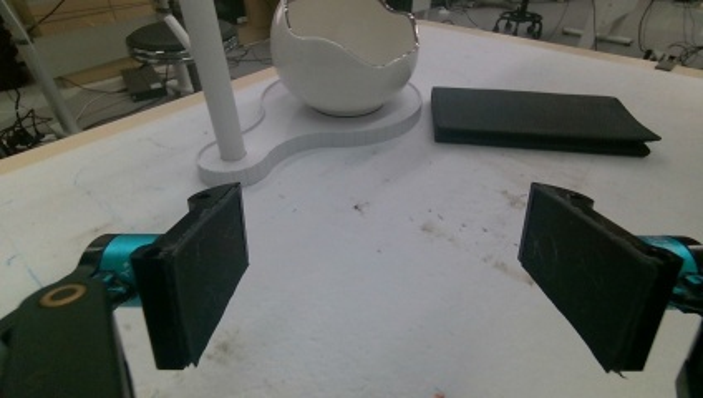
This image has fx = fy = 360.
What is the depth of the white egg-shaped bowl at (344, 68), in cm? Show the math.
Real span ~ 12.5 cm
Edge pixels: (272, 58), (416, 58)
Span in the image = 416 - 272 = 144 px
Distance from the camera = focal length * real span / span in the image = 360 * 12.5 / 144 = 31.2 cm
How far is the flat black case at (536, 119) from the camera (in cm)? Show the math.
Real span ~ 18.7 cm
Edge pixels: (431, 112), (646, 128)
Span in the image = sqrt((646 - 431)**2 + (128 - 112)**2) = 216 px
Distance from the camera = focal length * real span / span in the image = 360 * 18.7 / 216 = 31.2 cm
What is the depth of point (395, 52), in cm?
35.6
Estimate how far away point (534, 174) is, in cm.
29.4
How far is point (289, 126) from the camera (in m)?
0.329
